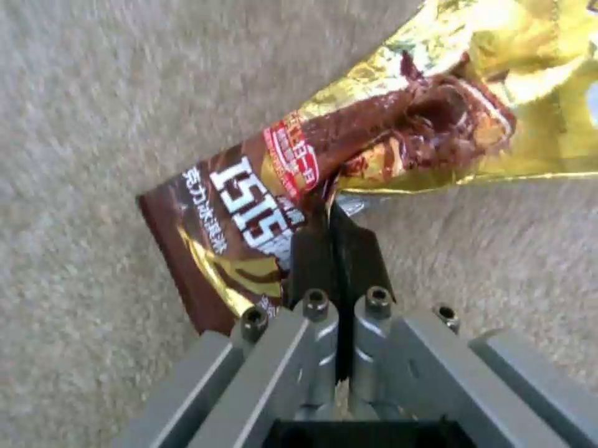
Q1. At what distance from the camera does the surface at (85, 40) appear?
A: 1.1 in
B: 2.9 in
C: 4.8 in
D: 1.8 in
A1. C

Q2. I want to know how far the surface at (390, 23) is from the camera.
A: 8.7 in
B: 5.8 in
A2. B

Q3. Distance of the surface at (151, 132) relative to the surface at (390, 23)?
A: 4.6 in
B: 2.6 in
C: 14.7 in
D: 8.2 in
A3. A

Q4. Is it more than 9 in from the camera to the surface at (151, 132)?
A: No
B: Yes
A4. A

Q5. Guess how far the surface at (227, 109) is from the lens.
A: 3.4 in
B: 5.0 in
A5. B

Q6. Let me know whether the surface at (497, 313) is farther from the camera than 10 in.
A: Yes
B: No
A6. B

